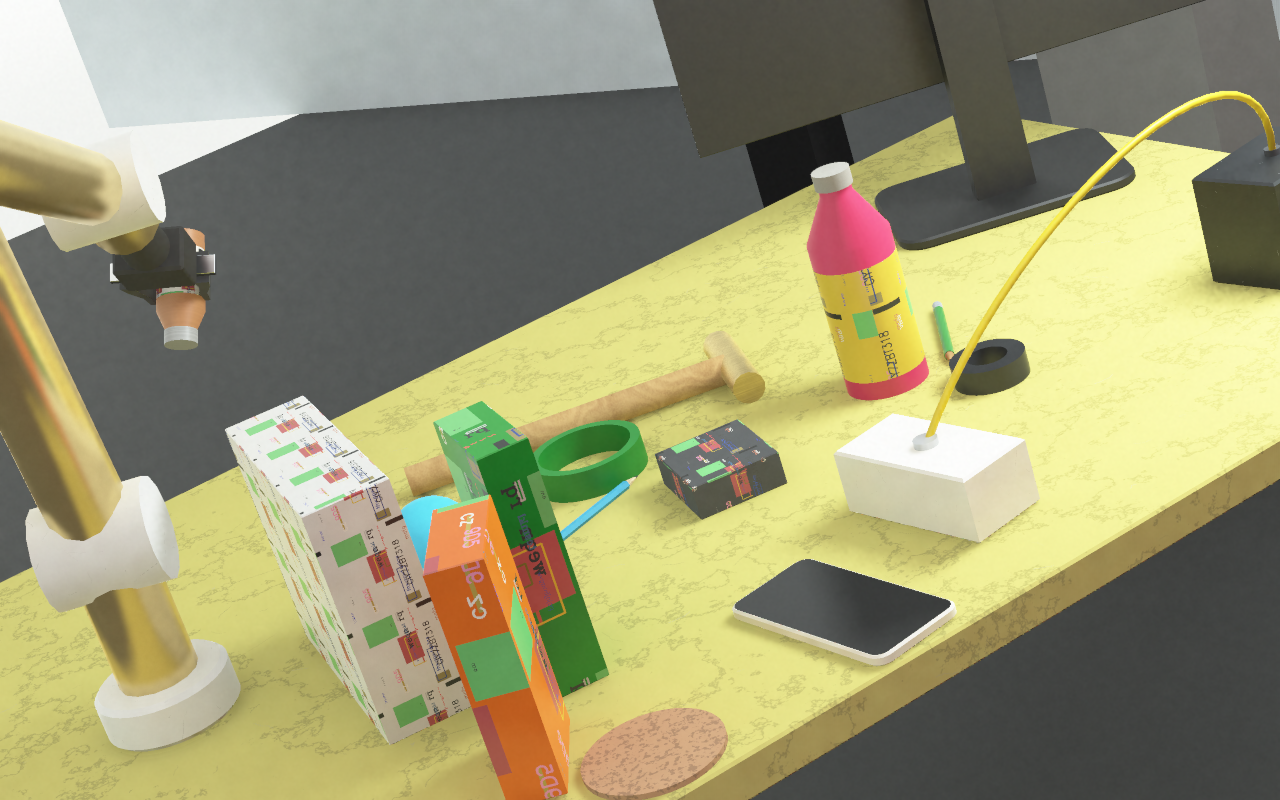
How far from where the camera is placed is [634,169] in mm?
4979

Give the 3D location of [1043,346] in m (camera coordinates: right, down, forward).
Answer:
(0.315, -0.042, 1.877)

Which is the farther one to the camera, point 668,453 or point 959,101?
point 959,101

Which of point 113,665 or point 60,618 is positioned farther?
point 60,618

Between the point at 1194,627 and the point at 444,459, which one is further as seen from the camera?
the point at 1194,627

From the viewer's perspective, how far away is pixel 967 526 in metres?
1.615

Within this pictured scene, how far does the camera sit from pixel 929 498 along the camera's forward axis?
5.358 ft

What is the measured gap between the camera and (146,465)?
13.885ft

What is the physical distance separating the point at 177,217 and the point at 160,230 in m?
3.740

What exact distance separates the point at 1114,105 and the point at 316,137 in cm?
309.4

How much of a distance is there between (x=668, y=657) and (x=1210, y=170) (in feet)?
1.987

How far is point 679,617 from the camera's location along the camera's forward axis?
1.646 metres

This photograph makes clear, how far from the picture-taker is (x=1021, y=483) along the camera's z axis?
1631mm

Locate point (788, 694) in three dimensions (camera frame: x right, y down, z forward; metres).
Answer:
(0.093, 0.185, 1.510)

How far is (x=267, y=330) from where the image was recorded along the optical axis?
15.492 feet

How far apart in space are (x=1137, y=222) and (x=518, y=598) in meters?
0.797

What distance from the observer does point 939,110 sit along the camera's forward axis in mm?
4743
